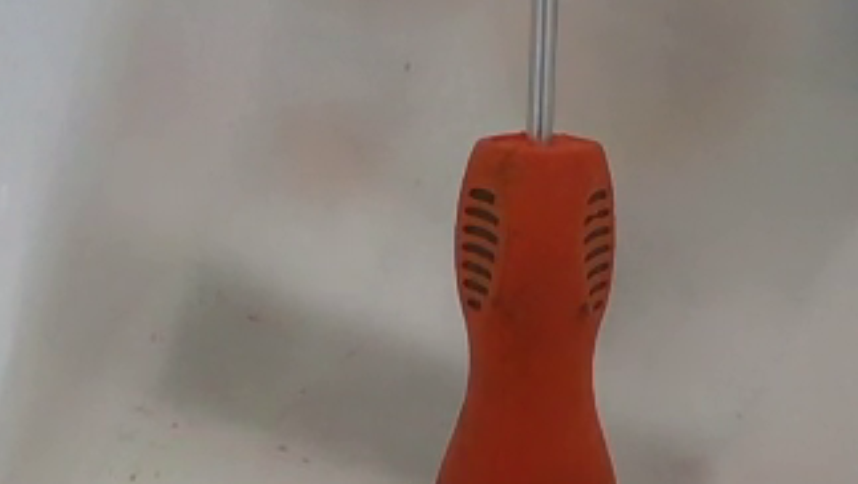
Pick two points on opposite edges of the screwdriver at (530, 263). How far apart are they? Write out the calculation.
True size ≈ 1.9 cm
Edges: (455, 263), (612, 263)
Size in the image = 612 − 455 = 157 px
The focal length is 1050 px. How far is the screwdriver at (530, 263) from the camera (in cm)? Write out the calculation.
Distance = focal length × true size ÷ size in the image = 1050 × 1.9 ÷ 157 = 12.7 cm
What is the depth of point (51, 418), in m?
0.18
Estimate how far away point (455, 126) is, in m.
0.16
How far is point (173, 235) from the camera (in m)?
0.17
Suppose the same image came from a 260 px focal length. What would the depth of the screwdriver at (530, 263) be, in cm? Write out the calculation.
Distance = focal length × true size ÷ size in the image = 260 × 1.9 ÷ 157 = 3.1 cm
